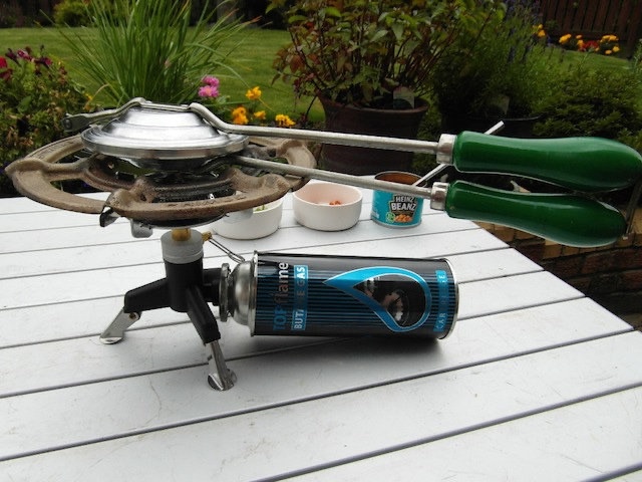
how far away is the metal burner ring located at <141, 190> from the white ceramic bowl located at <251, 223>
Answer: Around 379 mm.
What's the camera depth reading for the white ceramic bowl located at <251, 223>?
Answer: It's 1012 mm away.
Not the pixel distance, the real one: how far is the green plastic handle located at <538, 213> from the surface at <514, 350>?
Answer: Straight line: 239 mm.
